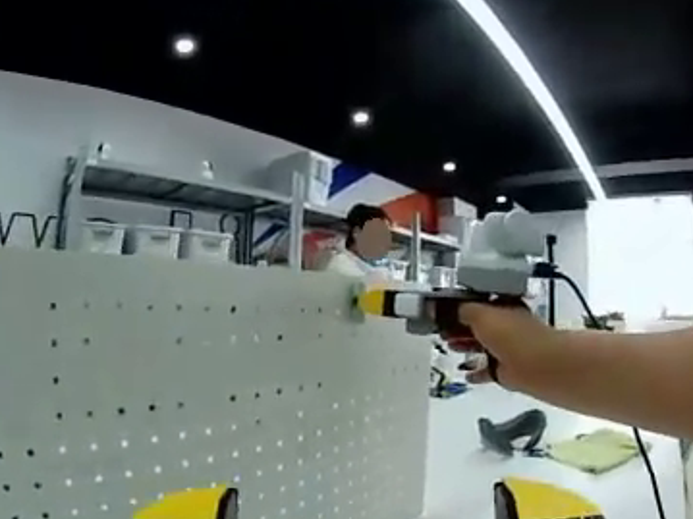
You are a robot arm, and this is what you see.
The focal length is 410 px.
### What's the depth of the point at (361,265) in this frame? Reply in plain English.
Roughly 184 centimetres.

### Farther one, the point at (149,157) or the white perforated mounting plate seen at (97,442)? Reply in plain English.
The point at (149,157) is deeper.

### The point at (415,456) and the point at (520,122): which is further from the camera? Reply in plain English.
The point at (520,122) is the farther one.

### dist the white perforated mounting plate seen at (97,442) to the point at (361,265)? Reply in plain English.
My estimate is 163 centimetres.

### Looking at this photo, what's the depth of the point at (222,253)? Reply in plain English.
Maybe 236 centimetres.

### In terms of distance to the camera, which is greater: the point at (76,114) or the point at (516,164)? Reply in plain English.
The point at (516,164), it's more distant.

